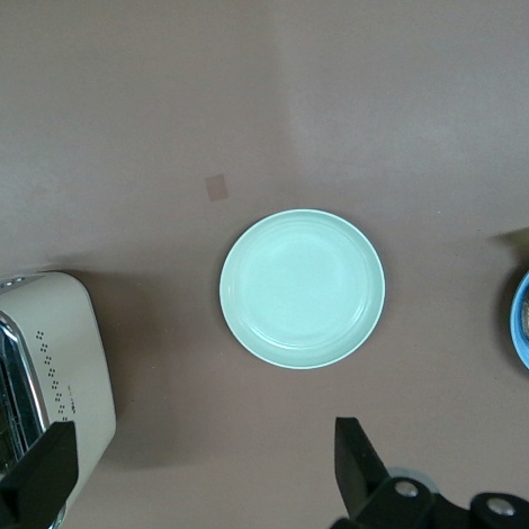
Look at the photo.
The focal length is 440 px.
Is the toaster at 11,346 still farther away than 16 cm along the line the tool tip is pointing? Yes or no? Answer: yes
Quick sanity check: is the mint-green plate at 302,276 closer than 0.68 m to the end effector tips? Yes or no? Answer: yes
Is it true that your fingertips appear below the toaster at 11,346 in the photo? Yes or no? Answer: Yes.
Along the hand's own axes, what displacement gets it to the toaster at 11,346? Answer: It's 19.3 cm to the left, 3.2 cm down and 22.4 cm forward in the gripper's frame.
